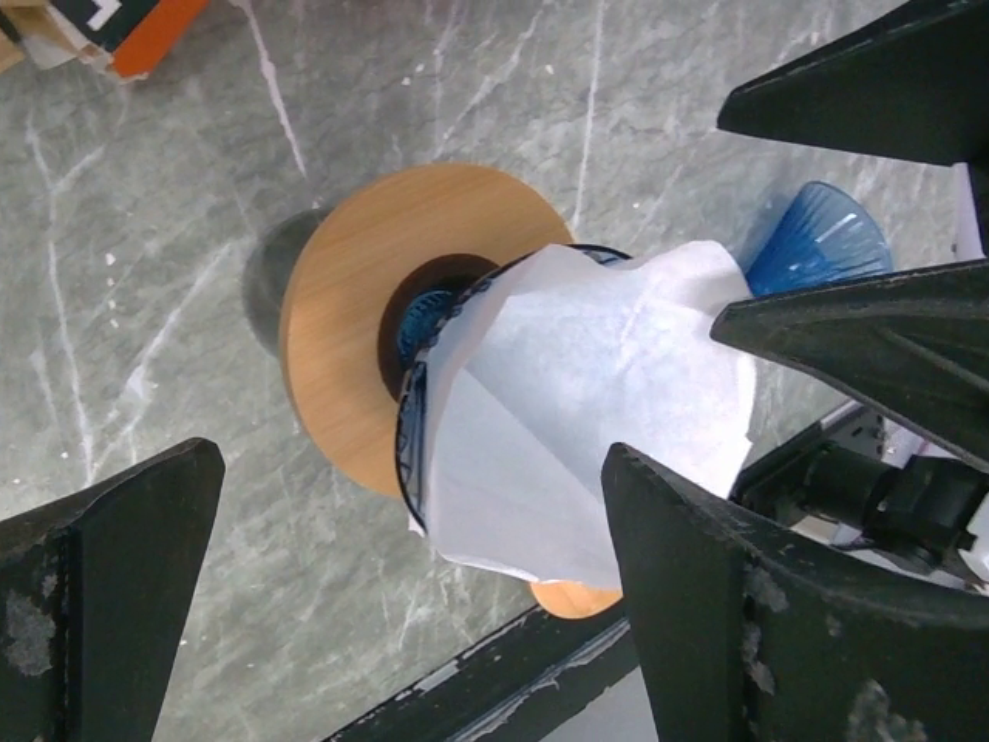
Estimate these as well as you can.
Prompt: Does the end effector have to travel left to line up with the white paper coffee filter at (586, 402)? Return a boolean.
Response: false

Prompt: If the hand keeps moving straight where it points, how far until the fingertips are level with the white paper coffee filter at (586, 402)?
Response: 1.0 cm

